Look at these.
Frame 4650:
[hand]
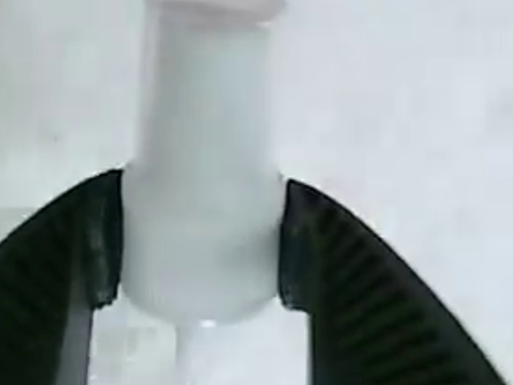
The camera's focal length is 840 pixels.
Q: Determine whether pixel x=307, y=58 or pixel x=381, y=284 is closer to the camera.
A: pixel x=381, y=284
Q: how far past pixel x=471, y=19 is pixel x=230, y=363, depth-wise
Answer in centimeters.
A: ~3.2 centimeters
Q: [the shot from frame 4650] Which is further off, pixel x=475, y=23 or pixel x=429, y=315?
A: pixel x=475, y=23
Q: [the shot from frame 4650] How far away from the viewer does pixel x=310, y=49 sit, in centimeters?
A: ~17.6 centimeters
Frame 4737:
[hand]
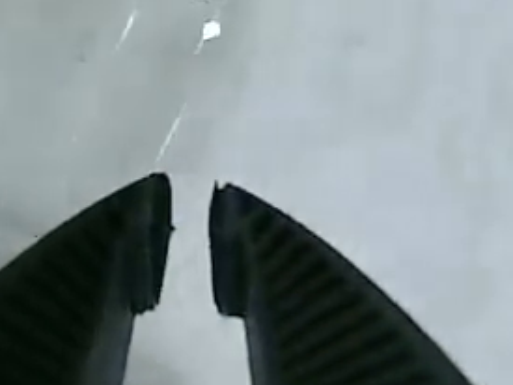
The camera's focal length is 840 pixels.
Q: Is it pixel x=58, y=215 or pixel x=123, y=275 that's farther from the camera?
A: pixel x=58, y=215
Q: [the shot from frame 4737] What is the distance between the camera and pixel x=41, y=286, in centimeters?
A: ~11.0 centimeters
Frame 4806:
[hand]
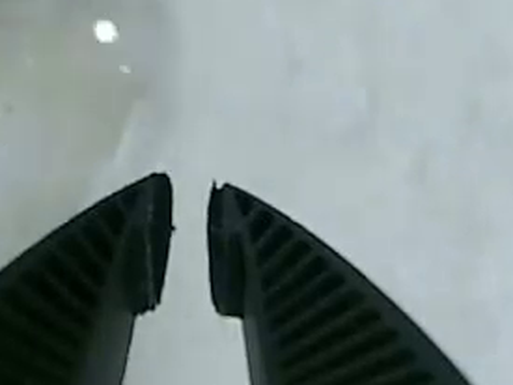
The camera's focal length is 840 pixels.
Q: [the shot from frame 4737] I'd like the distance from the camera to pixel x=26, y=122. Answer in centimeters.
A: ~19.5 centimeters
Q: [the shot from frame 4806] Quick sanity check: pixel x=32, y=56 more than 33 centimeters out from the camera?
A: nope
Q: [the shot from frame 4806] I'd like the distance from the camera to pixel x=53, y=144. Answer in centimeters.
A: ~17.5 centimeters
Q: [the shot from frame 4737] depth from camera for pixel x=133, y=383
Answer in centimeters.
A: ~22.7 centimeters
